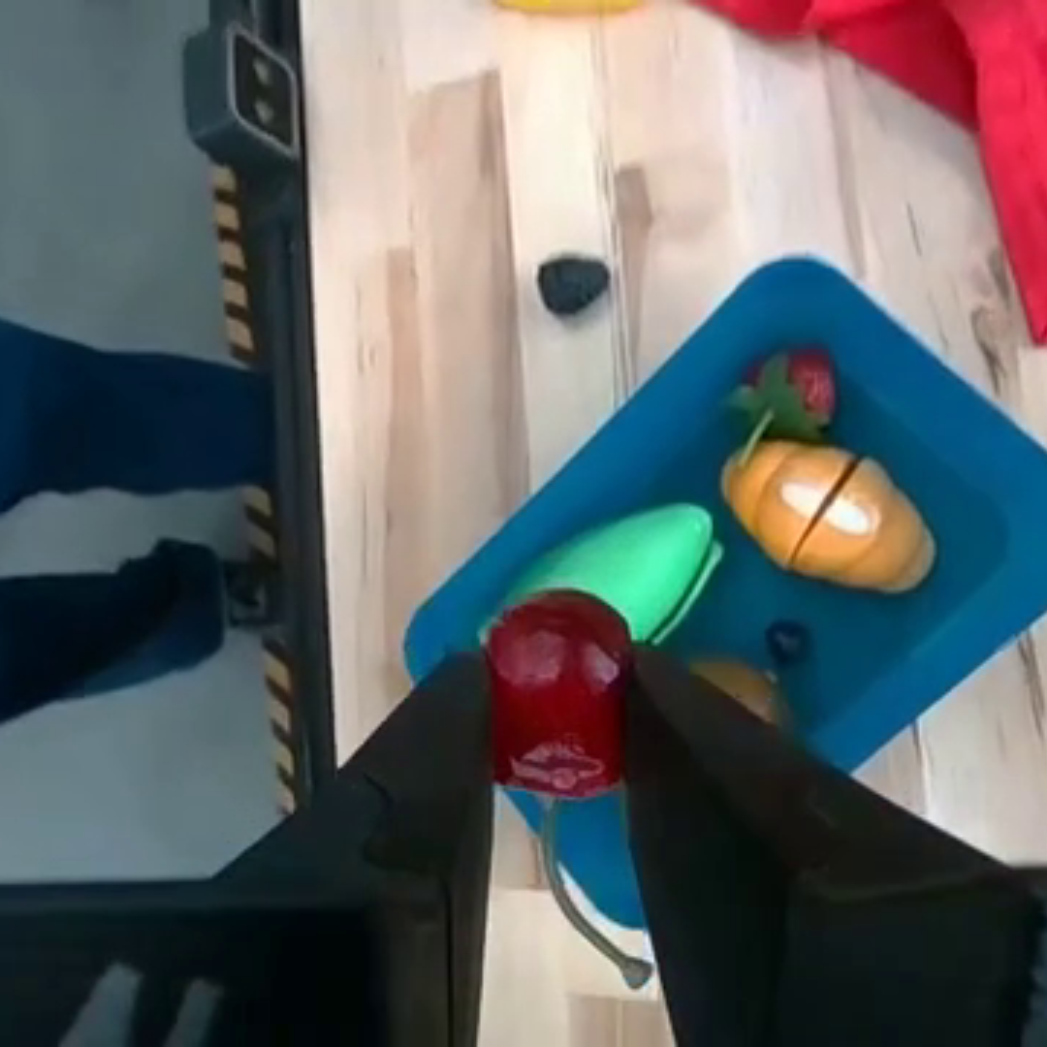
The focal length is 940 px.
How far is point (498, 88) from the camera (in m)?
0.392
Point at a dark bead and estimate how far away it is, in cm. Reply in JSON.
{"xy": [568, 277], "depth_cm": 35.6}
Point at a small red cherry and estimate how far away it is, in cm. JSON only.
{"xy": [556, 650], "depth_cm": 9.8}
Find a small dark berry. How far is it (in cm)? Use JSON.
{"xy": [789, 638], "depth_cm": 33.3}
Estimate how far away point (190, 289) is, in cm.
148.0
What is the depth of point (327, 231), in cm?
41.9
